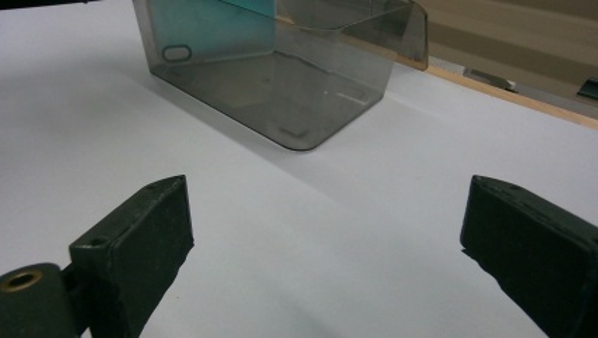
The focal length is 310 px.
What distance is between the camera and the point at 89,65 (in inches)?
13.31

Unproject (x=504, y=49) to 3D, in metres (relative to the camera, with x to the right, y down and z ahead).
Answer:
(0.811, -0.469, 1.199)

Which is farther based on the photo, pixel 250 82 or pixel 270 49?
pixel 250 82

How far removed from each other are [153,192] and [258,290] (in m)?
0.101

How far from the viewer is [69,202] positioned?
193 mm

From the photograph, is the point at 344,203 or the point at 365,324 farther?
the point at 344,203

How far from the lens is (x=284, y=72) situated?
21.8 centimetres

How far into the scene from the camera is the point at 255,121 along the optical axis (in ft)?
0.860

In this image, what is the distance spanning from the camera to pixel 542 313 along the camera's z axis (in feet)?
0.229

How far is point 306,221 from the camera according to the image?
7.85 inches

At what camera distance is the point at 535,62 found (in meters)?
1.158

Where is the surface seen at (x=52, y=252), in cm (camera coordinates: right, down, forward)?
(-13.4, 4.6, 16.6)

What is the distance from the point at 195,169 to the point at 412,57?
0.322 metres

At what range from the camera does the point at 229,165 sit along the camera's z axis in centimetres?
23.4

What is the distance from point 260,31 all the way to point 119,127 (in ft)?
0.479

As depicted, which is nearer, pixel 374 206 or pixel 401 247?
pixel 401 247

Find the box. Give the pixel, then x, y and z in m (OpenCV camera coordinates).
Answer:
(282, 78), at (-0.011, -0.065, 0.221)

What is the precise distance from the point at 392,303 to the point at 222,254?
0.097 metres
